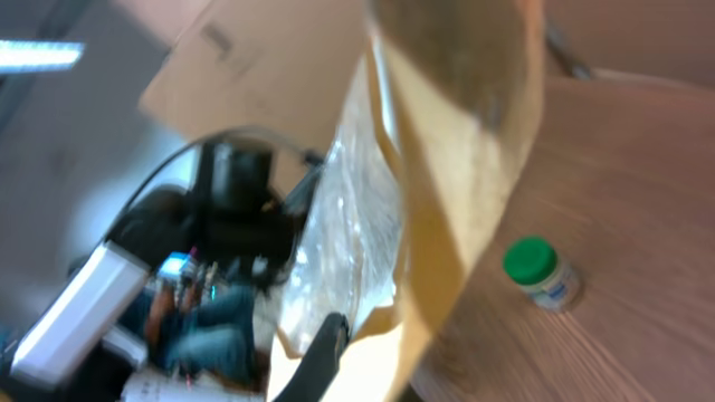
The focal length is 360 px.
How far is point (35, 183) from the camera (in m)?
2.734
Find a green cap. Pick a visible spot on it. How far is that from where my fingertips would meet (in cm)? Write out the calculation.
Where the fingertips would meet: at (353, 332), depth ≈ 9.5 cm
Green cap: at (530, 257), depth ≈ 46.1 cm
Forward = object depth - fingertip depth = 46.1 - 9.5 = 36.6 cm
Right of the fingertips ≈ 22.5 cm
Down from the fingertips ≈ 3.9 cm
Total distance = √(forward² + right² + down²) = √(36.6² + 22.5² + 3.9²) = 43.1 cm
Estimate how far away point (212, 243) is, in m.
0.385
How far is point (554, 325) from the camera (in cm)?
46.9
